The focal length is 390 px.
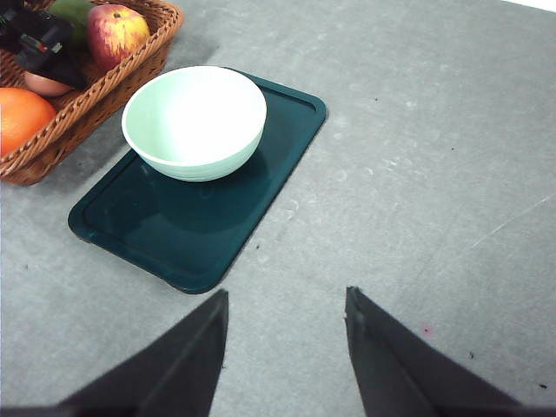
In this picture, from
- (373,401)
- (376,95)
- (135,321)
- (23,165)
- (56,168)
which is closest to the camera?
(373,401)

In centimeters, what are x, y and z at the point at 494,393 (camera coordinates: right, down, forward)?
(3.7, 3.3, 7.0)

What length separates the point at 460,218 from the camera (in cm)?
37.9

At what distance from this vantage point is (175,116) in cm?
41.6

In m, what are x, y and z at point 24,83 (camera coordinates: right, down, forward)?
(-0.316, -0.150, 0.477)

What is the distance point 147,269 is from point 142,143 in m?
0.120

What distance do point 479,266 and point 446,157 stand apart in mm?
126

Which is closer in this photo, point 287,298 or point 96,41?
point 287,298

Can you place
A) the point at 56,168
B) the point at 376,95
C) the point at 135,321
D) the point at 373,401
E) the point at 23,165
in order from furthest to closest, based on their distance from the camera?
the point at 376,95, the point at 56,168, the point at 23,165, the point at 135,321, the point at 373,401

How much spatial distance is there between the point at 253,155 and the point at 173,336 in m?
0.338

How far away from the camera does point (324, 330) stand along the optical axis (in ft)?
1.048

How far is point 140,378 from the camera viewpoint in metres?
0.075

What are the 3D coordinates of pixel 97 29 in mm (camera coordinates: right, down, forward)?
(-203, -193, 426)

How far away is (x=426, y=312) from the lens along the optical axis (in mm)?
328

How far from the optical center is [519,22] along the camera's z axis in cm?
56.2

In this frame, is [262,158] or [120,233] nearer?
[120,233]

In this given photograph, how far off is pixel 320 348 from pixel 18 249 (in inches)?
11.20

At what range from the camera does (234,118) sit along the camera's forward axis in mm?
414

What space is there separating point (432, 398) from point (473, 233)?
0.337m

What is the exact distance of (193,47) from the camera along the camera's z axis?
0.528 meters

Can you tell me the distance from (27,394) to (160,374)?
294mm

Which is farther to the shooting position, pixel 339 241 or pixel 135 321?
pixel 339 241

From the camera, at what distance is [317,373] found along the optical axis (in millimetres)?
302
